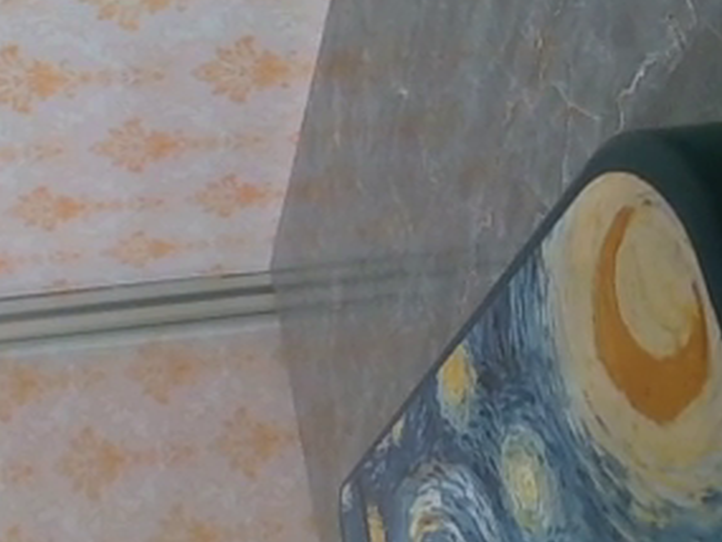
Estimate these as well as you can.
Between the spot at pixel column 383, row 388 and the spot at pixel column 193, row 24, how far is it?
(A) 50.9 centimeters
(B) 21.6 centimeters
(C) 33.2 centimeters
(D) 78.1 centimeters
-> B
How far off is the spot at pixel column 644, row 371 from the spot at pixel column 26, row 120?
(A) 53.8 centimeters
(B) 224.5 centimeters
(C) 109.9 centimeters
(D) 26.3 centimeters
-> A
For this image, determine the depth of the spot at pixel column 644, row 371.
(A) 19.0 centimeters
(B) 4.3 centimeters
(C) 9.1 centimeters
-> C
